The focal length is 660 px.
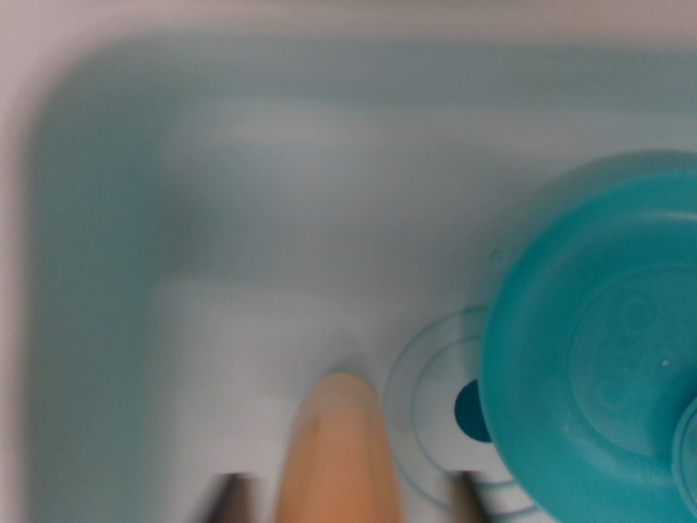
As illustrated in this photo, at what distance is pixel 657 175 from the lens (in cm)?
16.8

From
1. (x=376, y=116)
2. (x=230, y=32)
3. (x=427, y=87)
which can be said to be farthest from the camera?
(x=376, y=116)

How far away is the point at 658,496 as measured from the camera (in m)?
0.172

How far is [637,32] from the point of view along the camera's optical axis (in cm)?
11.6

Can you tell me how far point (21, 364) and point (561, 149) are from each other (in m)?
0.137

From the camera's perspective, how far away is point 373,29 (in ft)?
0.384

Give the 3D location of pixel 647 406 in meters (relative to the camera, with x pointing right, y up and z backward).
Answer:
(0.076, -0.036, -0.173)

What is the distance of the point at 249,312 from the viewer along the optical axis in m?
0.181

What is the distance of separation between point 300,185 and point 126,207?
4.5cm

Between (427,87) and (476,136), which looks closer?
(427,87)

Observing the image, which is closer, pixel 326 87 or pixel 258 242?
pixel 326 87

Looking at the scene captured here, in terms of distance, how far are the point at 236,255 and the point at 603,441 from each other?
4.28 inches

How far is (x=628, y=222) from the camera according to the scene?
0.558 feet

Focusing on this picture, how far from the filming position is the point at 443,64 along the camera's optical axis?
5.23 inches

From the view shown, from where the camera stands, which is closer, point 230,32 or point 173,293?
point 230,32

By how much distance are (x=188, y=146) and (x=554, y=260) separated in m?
0.098

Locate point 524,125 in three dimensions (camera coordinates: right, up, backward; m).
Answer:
(0.044, 0.037, -0.173)

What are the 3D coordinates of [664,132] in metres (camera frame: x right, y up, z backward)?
(0.080, 0.035, -0.172)

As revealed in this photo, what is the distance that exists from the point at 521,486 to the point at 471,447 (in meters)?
0.016

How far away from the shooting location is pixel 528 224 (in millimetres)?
179

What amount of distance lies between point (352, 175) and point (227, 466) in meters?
0.087

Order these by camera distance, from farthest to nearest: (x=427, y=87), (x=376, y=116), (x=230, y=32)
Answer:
(x=376, y=116) → (x=427, y=87) → (x=230, y=32)

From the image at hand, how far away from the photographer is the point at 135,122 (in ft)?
0.481
